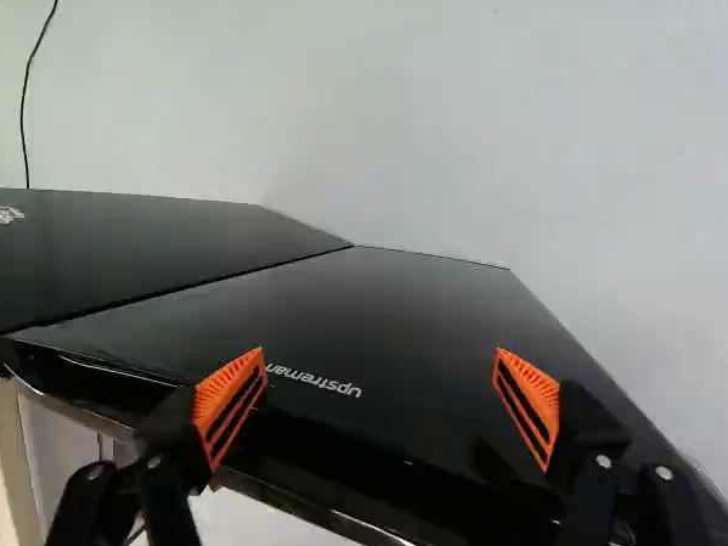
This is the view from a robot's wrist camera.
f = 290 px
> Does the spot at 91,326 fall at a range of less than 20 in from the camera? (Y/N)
Y
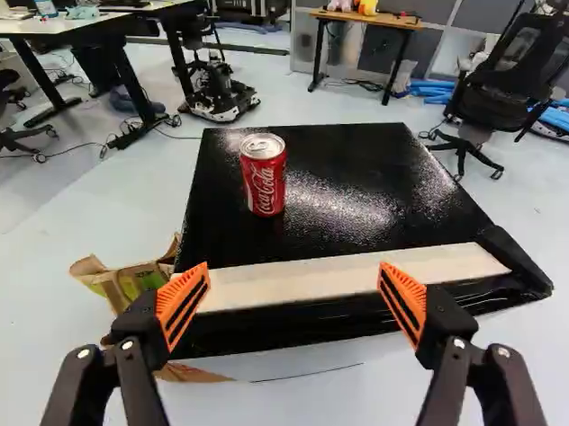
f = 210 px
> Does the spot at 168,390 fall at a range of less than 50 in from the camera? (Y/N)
Y
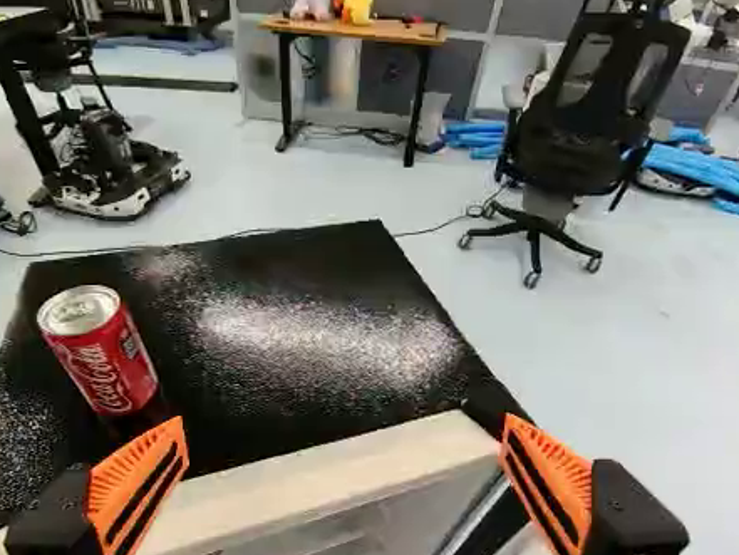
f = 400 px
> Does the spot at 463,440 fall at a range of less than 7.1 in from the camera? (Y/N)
N
